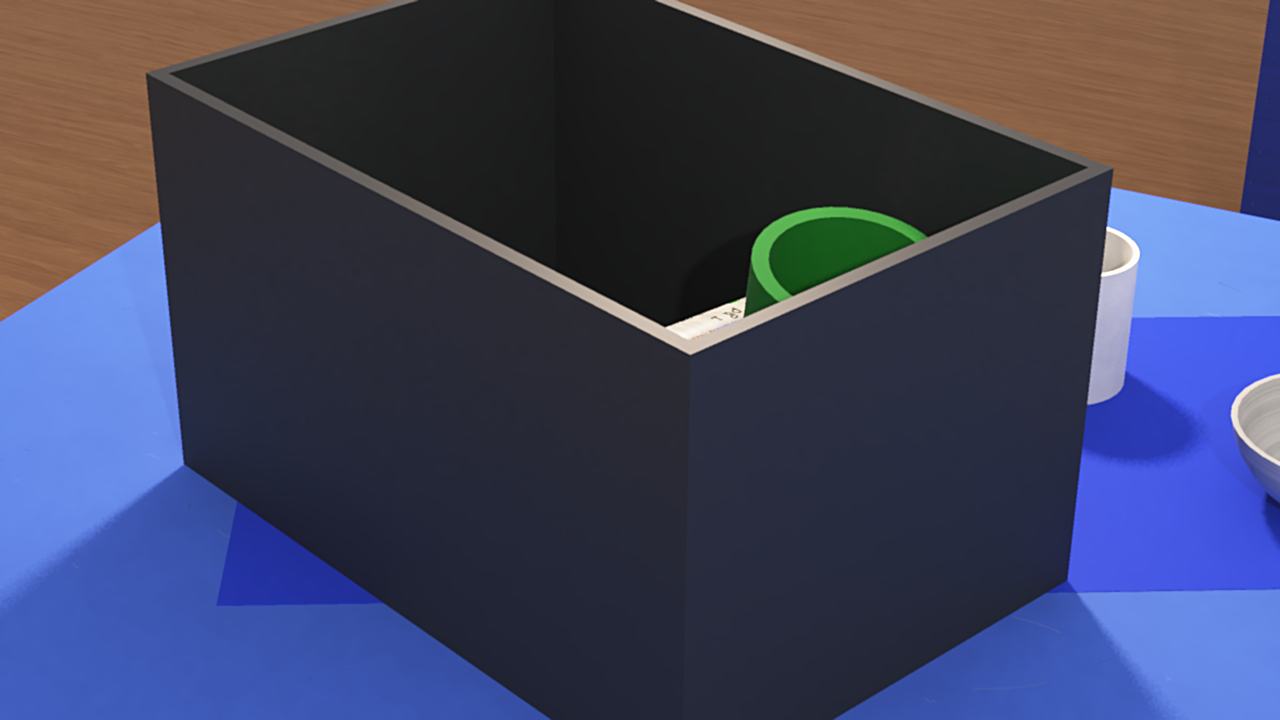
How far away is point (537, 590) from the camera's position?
3.443ft

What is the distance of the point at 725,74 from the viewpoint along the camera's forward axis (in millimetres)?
1231

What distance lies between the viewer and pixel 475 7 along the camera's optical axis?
1279 millimetres

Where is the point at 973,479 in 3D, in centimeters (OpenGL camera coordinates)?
(15.0, -5.4, -108.5)

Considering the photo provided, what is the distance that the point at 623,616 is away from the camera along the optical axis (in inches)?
39.63

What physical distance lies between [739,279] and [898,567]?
25.4 centimetres

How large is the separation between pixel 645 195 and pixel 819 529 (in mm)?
344

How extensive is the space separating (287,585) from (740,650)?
266mm

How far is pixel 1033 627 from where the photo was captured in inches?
44.95

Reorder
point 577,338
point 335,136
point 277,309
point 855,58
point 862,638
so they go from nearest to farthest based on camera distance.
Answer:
1. point 577,338
2. point 862,638
3. point 277,309
4. point 335,136
5. point 855,58

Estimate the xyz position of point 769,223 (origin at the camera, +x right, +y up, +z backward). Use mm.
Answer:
(67, 70, -1243)

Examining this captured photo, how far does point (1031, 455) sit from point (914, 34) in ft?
9.631

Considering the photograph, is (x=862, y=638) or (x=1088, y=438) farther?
(x=1088, y=438)

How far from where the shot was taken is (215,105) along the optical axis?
112.5 cm

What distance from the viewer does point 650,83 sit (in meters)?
1.278

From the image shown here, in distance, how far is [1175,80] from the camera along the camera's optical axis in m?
3.808

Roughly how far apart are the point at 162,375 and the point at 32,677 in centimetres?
28.4

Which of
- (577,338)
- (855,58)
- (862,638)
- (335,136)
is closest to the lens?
(577,338)

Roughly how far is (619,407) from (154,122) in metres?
0.337

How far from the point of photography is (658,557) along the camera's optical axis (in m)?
0.974

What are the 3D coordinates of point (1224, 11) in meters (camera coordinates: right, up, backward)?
(0.990, 0.590, -4.082)

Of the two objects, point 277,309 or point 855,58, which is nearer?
point 277,309
